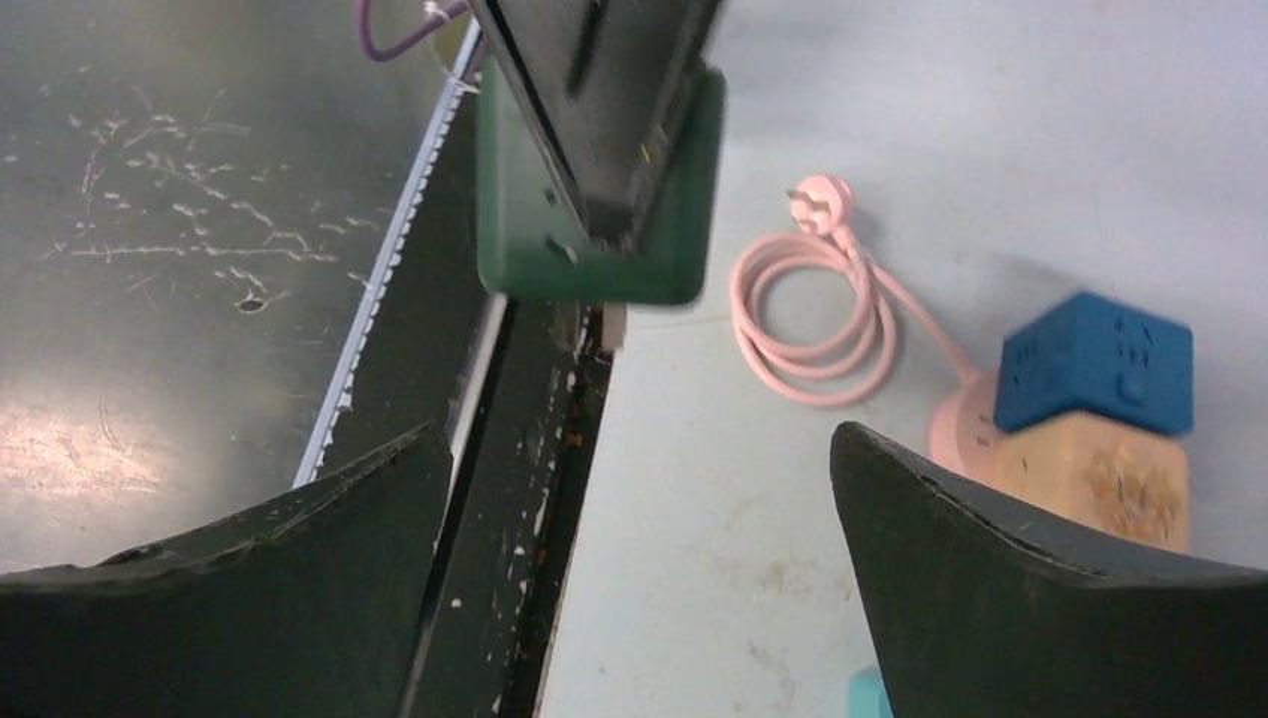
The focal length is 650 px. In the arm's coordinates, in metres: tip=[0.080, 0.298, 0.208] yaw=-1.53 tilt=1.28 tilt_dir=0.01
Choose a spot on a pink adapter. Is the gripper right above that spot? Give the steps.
Pink adapter: at (821, 246)
Where the gripper would land: (610, 543)
Error right in the picture ≈ 0.125 m
Error up in the picture ≈ 0.172 m
Picture right, in the arm's axes = (cos(yaw), sin(yaw)) = (cos(-1.53), sin(-1.53)) = (0.041, -0.999)
Picture up, in the arm's axes = (-sin(yaw), cos(yaw)) = (0.999, 0.041)
Move = error right × picture right + error up × picture up = 0.125 × (0.041, -0.999) + 0.172 × (0.999, 0.041) = (0.177, -0.118) m
Goal = tip + move = (0.080, 0.298) + (0.177, -0.118) = (0.257, 0.180) m
Distance to move = √(0.177² + (-0.118)²) = 0.213 m
Lined up (within 0.02 m)? 0.213 ≥ 0.02, so no
